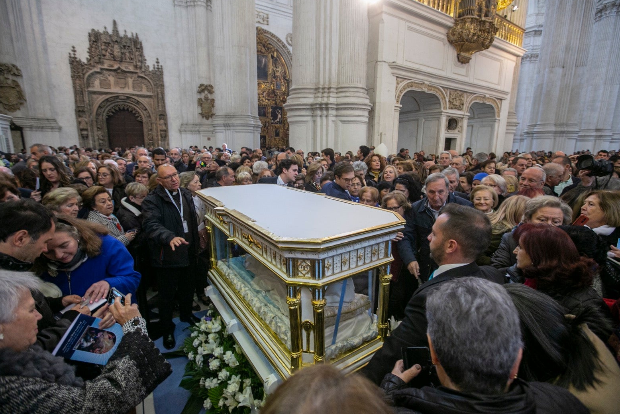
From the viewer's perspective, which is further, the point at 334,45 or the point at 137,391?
the point at 334,45

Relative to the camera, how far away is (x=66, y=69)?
12.3 meters

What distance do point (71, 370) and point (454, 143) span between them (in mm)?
12985

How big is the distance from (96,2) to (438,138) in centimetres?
1532

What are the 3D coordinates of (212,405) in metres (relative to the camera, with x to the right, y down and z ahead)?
(-0.73, 1.48, 2.16)

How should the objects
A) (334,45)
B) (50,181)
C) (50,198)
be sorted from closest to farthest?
1. (50,198)
2. (50,181)
3. (334,45)

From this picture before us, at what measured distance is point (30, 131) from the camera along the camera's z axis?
11436mm

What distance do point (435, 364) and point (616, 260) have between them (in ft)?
5.08

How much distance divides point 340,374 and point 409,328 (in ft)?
2.89

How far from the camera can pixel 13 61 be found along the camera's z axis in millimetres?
10817

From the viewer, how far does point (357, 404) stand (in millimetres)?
495

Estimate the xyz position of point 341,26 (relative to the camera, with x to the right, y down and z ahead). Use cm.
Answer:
(83, -472, 758)

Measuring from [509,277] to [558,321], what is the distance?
2.74ft

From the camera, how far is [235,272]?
2752 mm

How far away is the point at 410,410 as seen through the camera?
32.1 inches

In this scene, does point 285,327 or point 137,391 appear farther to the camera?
point 285,327

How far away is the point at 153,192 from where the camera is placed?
289cm

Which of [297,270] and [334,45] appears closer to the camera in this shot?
[297,270]

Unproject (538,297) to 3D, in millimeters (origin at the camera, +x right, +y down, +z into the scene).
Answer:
(861, 341, 1089)

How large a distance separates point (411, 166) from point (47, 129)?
47.3 ft

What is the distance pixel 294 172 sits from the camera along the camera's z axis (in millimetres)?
4159

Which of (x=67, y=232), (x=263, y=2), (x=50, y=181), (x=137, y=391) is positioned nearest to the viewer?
(x=137, y=391)

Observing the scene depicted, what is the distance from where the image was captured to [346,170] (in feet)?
10.8
